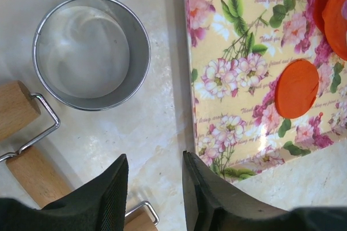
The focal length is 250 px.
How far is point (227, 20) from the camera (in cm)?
21.7
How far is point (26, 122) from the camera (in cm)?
15.6
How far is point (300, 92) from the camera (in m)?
0.271
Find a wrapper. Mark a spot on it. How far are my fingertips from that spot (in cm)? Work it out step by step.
Where the fingertips would meet: at (158, 159), depth ~ 14.9 cm
Wrapper: at (297, 88), depth ~ 26.8 cm
Ahead = object depth - fingertip depth = 26.8 - 14.9 = 11.9 cm
Right of the fingertips ~ 15.0 cm
Down from the fingertips ~ -6.1 cm
Distance = sqrt(ahead**2 + right**2 + down**2) = sqrt(11.9**2 + 15.0**2 + (-6.1)**2) = 20.1 cm
